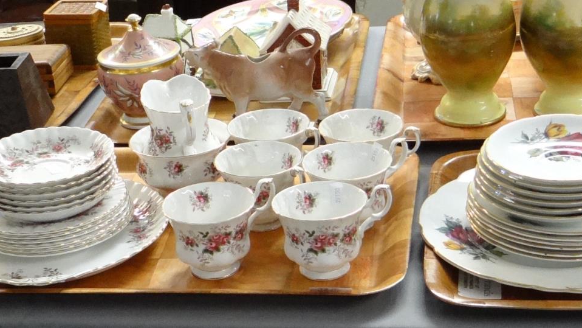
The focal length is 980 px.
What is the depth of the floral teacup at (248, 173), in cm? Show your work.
Edges: (260, 140), (260, 231)
True size ≈ 11.6 cm
Apparent size = 231 - 140 = 91 px
Distance = focal length × true size / apparent size = 980 × 11.6 / 91 = 124.9 cm
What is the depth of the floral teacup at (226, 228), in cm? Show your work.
Edges: (164, 198), (271, 198)
True size ≈ 11.8 cm
Apparent size = 271 - 164 = 107 px
Distance = focal length × true size / apparent size = 980 × 11.8 / 107 = 108.1 cm
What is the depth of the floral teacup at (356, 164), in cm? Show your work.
Edges: (301, 161), (412, 153)
True size ≈ 14.0 cm
Apparent size = √((412 - 301)² + (161 - 153)²) = 111 px
Distance = focal length × true size / apparent size = 980 × 14.0 / 111 = 123.6 cm
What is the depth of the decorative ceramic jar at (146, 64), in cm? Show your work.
Edges: (178, 43), (121, 124)
True size ≈ 16.5 cm
Apparent size = √((178 - 121)² + (124 - 43)²) = 99 px
Distance = focal length × true size / apparent size = 980 × 16.5 / 99 = 163.3 cm
